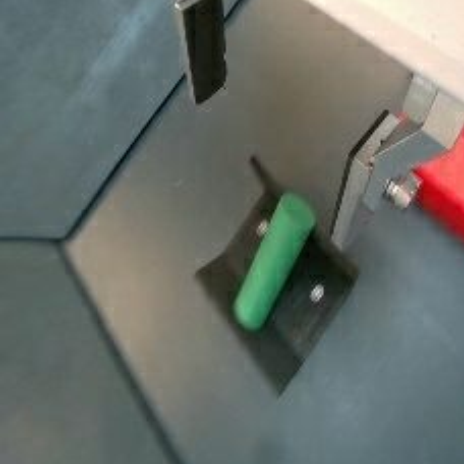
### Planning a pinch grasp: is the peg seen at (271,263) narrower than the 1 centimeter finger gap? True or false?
false

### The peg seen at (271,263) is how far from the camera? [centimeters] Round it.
Its depth is about 27 centimeters.

